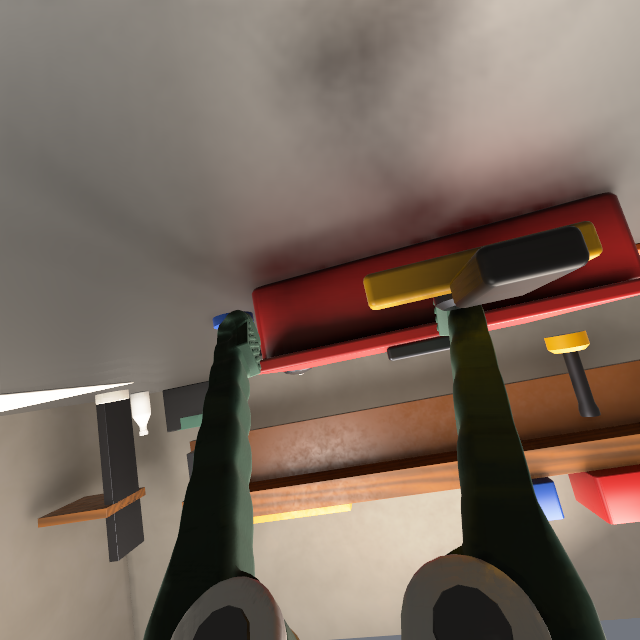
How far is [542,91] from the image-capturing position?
88 mm

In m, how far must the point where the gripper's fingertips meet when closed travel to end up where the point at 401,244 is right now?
0.06

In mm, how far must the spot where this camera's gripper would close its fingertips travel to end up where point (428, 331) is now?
50

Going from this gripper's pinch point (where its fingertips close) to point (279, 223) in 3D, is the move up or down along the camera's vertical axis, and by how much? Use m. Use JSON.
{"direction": "up", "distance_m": 0.033}

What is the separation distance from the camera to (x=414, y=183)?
123 mm

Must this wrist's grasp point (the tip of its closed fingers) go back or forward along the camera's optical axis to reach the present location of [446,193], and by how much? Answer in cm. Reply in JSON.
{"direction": "back", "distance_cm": 3.7}

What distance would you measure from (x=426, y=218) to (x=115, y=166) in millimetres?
132

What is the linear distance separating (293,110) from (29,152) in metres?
0.06

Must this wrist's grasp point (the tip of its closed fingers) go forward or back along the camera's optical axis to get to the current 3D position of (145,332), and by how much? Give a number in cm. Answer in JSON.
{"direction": "forward", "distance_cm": 10.7}

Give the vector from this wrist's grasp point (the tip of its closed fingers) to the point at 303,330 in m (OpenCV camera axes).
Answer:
(-0.022, 0.015, 0.026)

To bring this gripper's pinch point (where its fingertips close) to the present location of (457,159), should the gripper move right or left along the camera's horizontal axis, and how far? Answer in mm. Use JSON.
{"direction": "right", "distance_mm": 38}

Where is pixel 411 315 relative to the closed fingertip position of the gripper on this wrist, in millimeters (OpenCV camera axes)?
(42, 5, 11)

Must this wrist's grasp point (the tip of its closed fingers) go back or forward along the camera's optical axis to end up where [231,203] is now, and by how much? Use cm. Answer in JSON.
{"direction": "back", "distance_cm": 6.2}

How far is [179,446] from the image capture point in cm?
245.1

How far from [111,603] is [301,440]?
1905mm

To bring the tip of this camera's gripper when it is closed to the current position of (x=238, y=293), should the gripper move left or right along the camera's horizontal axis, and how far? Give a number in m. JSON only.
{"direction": "left", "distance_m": 0.068}

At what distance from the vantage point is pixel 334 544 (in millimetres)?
2163

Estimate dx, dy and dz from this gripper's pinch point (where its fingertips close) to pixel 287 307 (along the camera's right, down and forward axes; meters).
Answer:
(-0.032, 0.000, 0.030)

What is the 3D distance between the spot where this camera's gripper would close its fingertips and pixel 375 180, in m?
0.07

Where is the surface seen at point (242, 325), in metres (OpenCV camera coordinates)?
(-0.040, 0.003, 0.161)
